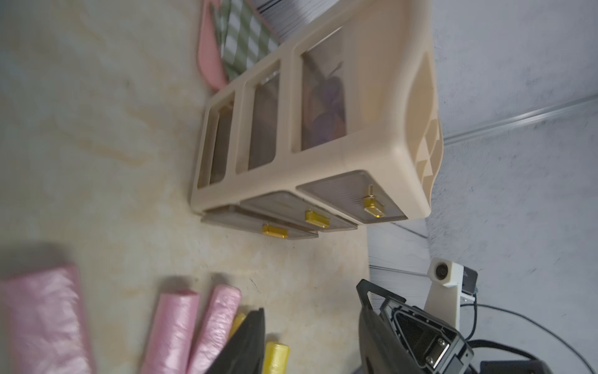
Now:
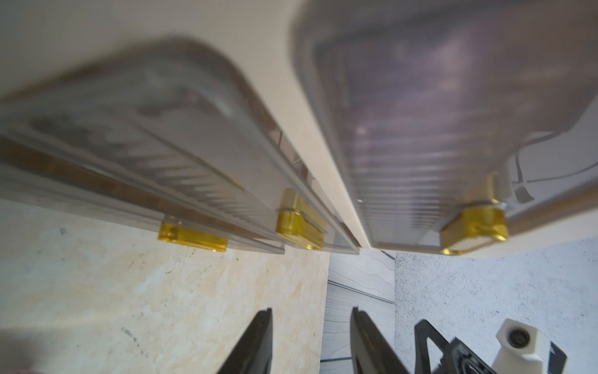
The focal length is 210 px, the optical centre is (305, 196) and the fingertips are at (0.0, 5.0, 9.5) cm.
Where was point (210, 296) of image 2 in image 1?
[282, 267]
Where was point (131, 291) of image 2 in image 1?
[250, 262]
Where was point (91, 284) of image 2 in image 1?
[237, 257]
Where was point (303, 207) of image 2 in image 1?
[314, 210]
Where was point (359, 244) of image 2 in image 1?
[355, 223]
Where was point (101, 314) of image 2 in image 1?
[242, 271]
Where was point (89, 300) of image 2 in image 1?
[238, 264]
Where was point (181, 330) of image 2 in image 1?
[272, 284]
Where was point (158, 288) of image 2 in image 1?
[259, 261]
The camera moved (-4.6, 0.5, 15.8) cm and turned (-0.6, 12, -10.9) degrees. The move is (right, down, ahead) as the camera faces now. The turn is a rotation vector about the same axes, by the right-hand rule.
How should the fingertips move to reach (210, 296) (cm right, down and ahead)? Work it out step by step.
In image 1: (282, 267)
Lens distortion: small
With the camera's turn undone = (282, 267) rotated by (0.6, -12, 10.9) degrees = (222, 258)
Disparity in y = 258 - 296 = -38 px
Pixels from centre = 258 - 196 = 62 px
Depth = (focal length · move down - pixels from centre · move ahead) / disparity = (210 · 0.5 - 62 · 15.8) / (-38) = (105 - 979.6) / (-38) = -874.6 / (-38) = 23.0 cm
Right of the camera ≈ -10.4 cm
Down from the camera ≈ 10.2 cm
Offset = (right, down, depth) - fingertips = (-10.4, 10.2, 23.0) - (0.0, 5.0, 9.5) = (-10.4, 5.2, 13.5) cm
Between the fingers? no
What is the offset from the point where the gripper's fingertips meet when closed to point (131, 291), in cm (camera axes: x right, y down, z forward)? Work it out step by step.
In image 1: (250, 262)
Lens distortion: small
With the camera's turn undone = (250, 262) rotated by (0.6, -12, 10.9) degrees = (187, 248)
Disparity in x = 187 - 131 = 56 px
Pixels from centre = 187 - 305 = -118 px
Depth = (focal length · move right - pixels from centre · move ahead) / disparity = (210 · (-4.6) - (-118) · 15.8) / 56 = (-966 - (-1864.4)) / 56 = 898.4 / 56 = 16.0 cm
Right of the camera ≈ -13.3 cm
Down from the camera ≈ 6.8 cm
Offset = (right, down, depth) - fingertips = (-13.3, 6.8, 16.0) - (0.0, 5.0, 9.5) = (-13.3, 1.8, 6.5) cm
Between the fingers? no
